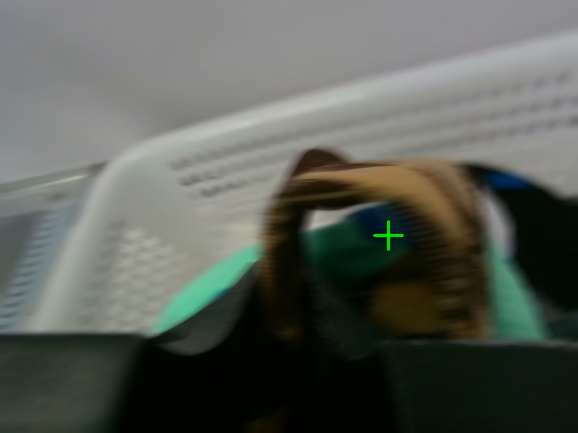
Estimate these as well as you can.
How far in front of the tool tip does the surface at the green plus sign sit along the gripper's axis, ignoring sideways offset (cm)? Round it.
1 cm
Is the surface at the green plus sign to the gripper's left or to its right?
right
